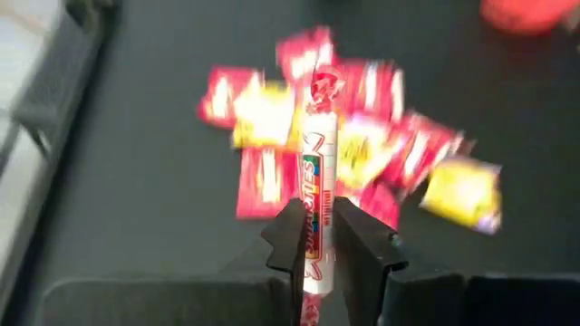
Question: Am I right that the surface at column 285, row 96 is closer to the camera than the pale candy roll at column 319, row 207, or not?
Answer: no

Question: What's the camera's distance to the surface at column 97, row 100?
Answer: 41.4 cm

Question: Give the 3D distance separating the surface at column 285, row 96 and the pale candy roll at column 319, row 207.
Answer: 28.8 cm

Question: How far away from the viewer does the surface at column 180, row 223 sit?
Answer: 33.1 cm

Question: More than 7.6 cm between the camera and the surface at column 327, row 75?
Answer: yes

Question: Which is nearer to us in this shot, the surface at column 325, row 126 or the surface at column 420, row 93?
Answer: the surface at column 325, row 126

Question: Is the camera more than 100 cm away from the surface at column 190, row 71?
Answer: no

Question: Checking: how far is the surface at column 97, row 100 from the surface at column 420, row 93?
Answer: 44.5 cm

